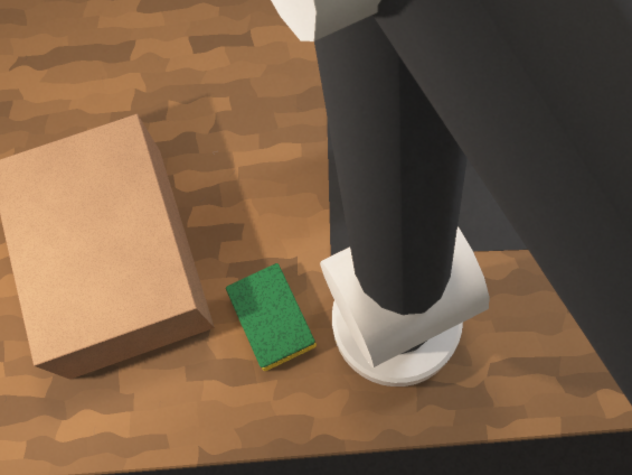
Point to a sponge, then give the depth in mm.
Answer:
(271, 317), 731 mm

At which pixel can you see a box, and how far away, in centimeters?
[97,249], 70.0 centimeters

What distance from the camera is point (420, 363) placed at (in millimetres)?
698

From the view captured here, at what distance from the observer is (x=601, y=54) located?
0.697 ft

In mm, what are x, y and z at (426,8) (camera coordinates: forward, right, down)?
(223, 34, -69)

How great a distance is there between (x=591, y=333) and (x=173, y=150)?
64.1 cm

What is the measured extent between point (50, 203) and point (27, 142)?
0.160 m

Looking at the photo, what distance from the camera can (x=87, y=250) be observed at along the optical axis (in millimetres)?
701

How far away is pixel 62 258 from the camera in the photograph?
70.0 cm

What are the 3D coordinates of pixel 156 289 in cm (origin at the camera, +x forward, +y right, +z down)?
(68.4, -14.9, 4.8)

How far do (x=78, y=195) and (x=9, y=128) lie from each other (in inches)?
7.71

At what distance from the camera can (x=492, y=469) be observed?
1379 mm

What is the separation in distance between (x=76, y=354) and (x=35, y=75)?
0.370m

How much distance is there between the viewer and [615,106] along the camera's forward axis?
21.3 cm

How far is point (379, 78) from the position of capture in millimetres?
300

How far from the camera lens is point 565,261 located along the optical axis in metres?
0.239
